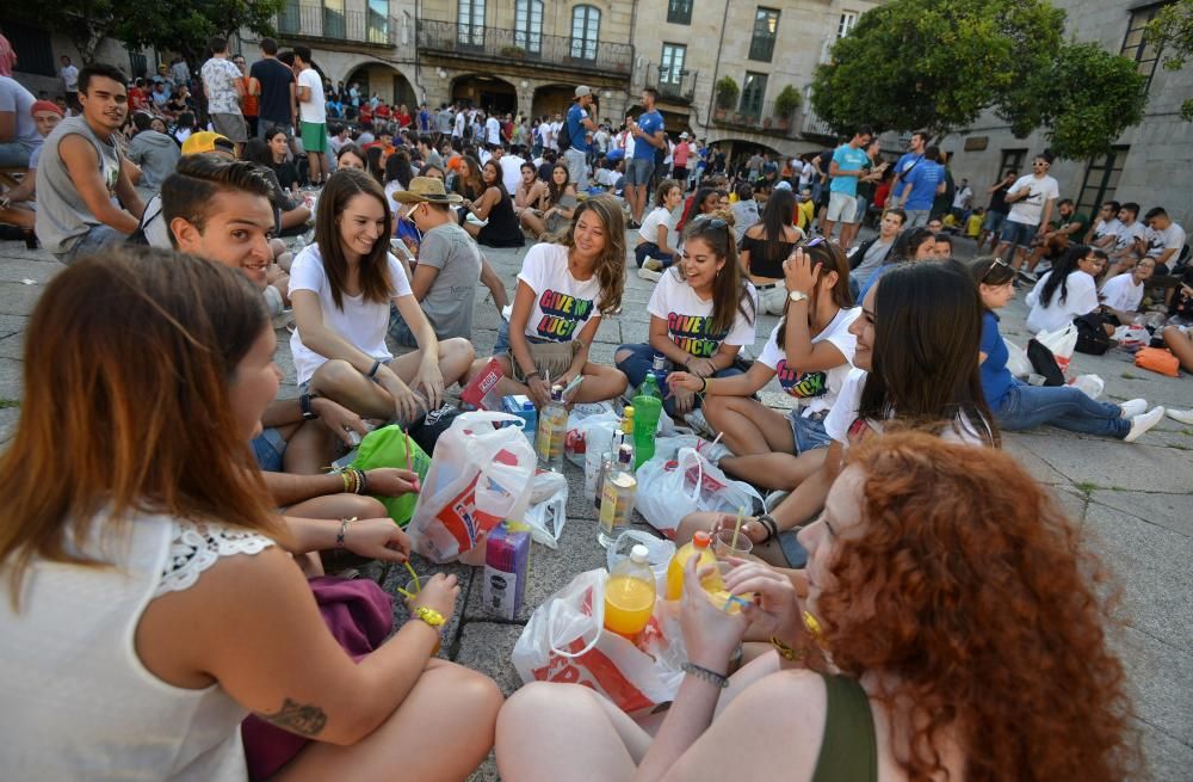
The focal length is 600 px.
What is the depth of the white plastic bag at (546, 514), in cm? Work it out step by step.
Edge pixels: (556, 471), (538, 543)
Physical size ≈ 33.2 cm
Size in the image = √((556 − 538)² + (543 − 471)²) = 74 px
Distance = focal length × physical size / size in the image = 600 × 33.2 / 74 = 269.2 cm
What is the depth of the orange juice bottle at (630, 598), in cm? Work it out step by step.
Edge pixels: (635, 544), (635, 641)
Physical size ≈ 30.4 cm
Size in the image = 641 − 544 = 97 px
Distance = focal length × physical size / size in the image = 600 × 30.4 / 97 = 188.0 cm
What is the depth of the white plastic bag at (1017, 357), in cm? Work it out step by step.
Edge pixels: (1008, 340), (1024, 378)
Physical size ≈ 36.8 cm
Size in the image = √((1024 − 1008)² + (378 − 340)²) = 41 px
Distance = focal length × physical size / size in the image = 600 × 36.8 / 41 = 538.5 cm
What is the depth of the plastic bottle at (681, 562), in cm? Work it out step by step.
Edge pixels: (706, 533), (667, 599)
Physical size ≈ 26.0 cm
Size in the image = √((706 − 667)² + (599 − 533)²) = 77 px
Distance = focal length × physical size / size in the image = 600 × 26.0 / 77 = 202.6 cm
